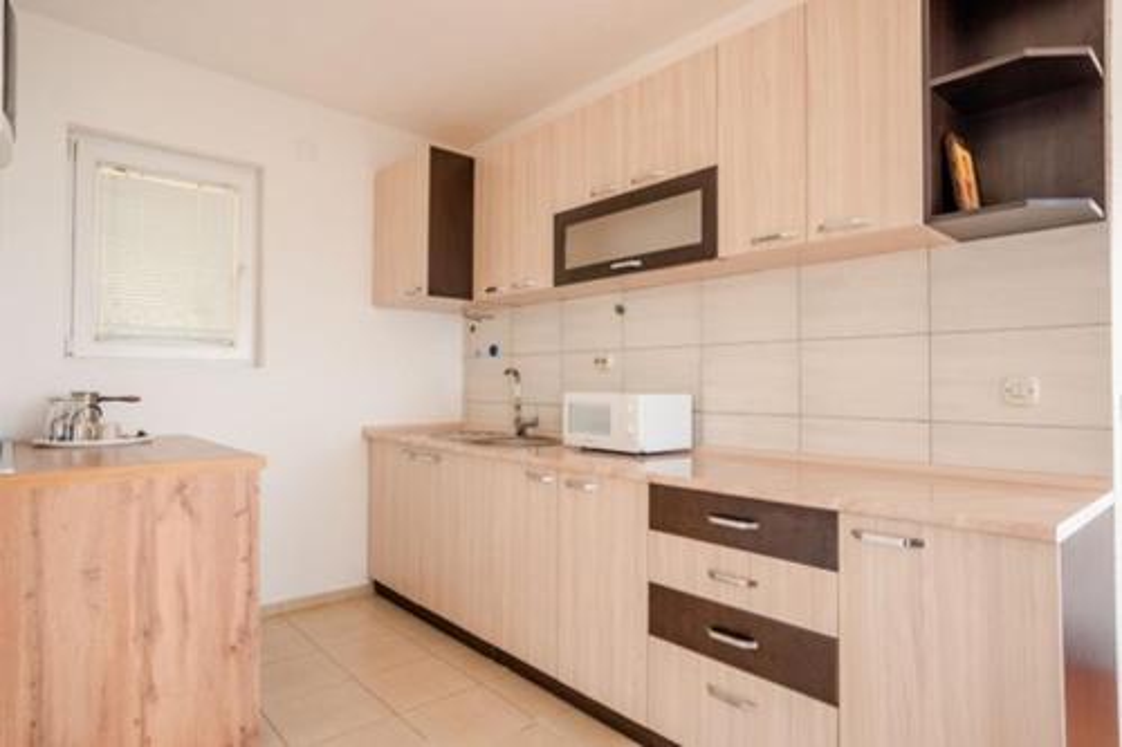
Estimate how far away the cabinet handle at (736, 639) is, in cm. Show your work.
Opposite edges: (706, 633), (759, 647)
Physical size ≈ 14.1 cm
Size in pixels = √((759 - 706)² + (647 - 633)²) = 55 px
Focal length ≈ 640 px
Depth = focal length · physical size / size in pixels = 640 · 14.1 / 55 = 164.1 cm
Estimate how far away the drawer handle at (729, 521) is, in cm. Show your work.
Opposite edges: (706, 519), (760, 528)
Physical size ≈ 14.1 cm
Size in pixels = √((760 - 706)² + (528 - 519)²) = 55 px
Depth = focal length · physical size / size in pixels = 640 · 14.1 / 55 = 164.1 cm
